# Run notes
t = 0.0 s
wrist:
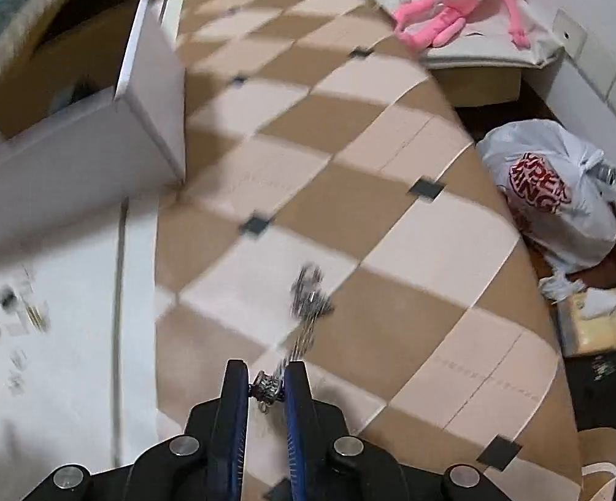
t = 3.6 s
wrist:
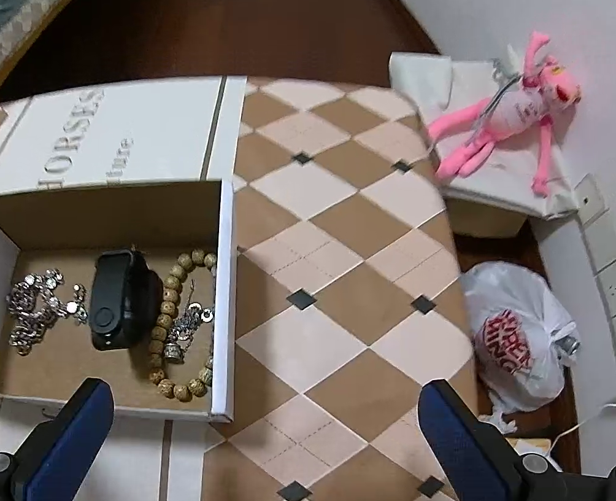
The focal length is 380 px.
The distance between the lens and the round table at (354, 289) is 10 in.
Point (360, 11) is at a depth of 54 in.
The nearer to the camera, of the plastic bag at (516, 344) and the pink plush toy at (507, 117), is the plastic bag.
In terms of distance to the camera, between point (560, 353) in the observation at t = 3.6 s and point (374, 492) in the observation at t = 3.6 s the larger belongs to point (560, 353) in the observation at t = 3.6 s.
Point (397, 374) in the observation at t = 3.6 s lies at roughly 9 in from the camera.
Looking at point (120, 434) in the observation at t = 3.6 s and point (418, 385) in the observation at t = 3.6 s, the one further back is point (418, 385) in the observation at t = 3.6 s.
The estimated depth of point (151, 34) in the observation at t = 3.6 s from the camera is 46 in.
